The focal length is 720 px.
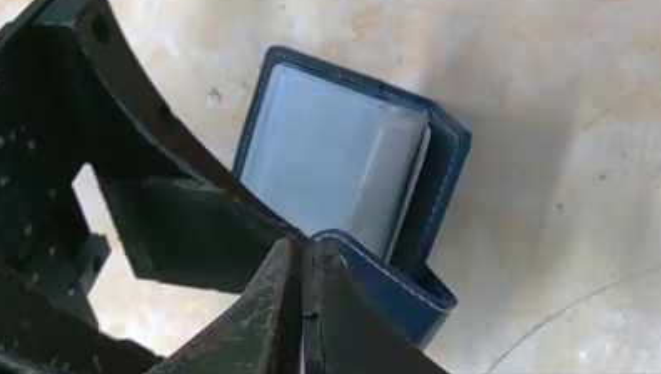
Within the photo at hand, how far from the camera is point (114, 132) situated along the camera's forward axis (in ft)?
0.664

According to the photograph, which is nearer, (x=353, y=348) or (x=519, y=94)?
(x=353, y=348)

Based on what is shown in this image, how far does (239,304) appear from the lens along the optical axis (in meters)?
0.106

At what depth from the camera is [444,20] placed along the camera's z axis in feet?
0.871

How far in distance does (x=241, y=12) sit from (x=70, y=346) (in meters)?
0.196

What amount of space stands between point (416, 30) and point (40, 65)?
14.0 cm

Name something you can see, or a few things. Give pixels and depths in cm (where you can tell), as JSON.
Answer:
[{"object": "card holder", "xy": [436, 166]}, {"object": "credit cards", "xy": [334, 149], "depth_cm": 22.8}]

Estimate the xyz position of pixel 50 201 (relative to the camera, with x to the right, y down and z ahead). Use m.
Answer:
(-0.078, 0.004, 0.200)

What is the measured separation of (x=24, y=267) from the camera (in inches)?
7.54

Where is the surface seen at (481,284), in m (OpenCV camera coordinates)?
(0.054, 0.035, 0.262)

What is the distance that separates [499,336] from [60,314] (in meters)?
0.156

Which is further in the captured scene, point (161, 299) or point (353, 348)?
point (161, 299)

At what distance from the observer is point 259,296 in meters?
0.110

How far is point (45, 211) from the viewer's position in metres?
0.198

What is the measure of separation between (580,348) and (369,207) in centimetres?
8.7

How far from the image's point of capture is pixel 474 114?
0.260m

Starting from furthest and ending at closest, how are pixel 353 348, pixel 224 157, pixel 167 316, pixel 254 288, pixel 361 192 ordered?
pixel 167 316, pixel 224 157, pixel 361 192, pixel 254 288, pixel 353 348

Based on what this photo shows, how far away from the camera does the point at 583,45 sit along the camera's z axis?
0.238 m
